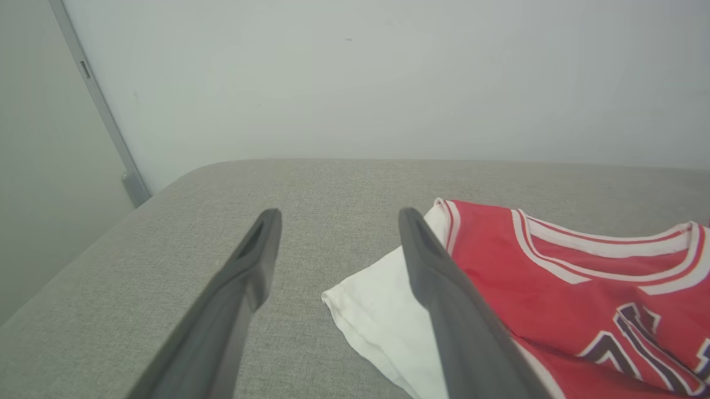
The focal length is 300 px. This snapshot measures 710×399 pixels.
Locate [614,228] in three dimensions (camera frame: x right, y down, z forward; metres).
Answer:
(0.256, 0.028, 0.288)

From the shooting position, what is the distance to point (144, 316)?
0.793 ft

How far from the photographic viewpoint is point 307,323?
225 mm

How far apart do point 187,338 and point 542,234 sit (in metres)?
0.30

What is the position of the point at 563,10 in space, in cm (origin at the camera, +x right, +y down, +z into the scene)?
(34.8, -31.7, 48.2)

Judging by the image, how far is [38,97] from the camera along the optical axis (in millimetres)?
549

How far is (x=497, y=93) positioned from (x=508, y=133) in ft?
0.29

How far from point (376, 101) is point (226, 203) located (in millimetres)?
373

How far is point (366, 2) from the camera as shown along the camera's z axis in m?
0.52

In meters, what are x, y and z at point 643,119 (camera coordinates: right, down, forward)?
(0.555, -0.153, 0.553)

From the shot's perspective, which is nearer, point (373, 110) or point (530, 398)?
point (530, 398)

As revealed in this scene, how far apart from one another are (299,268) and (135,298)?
15.0 centimetres

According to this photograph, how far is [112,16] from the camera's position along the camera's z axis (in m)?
0.58

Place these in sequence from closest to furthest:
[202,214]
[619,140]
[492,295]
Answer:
[492,295]
[202,214]
[619,140]

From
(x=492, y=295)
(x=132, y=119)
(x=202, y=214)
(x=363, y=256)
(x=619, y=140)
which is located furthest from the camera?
(x=132, y=119)

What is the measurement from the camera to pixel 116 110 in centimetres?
71.2

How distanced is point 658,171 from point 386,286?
429mm

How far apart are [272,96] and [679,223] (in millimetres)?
666

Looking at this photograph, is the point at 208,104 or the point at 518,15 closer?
the point at 518,15

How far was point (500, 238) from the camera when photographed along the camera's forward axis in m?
0.26

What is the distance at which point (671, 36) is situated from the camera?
18.68 inches

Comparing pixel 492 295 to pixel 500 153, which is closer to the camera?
pixel 492 295

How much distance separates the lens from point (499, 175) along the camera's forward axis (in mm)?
397
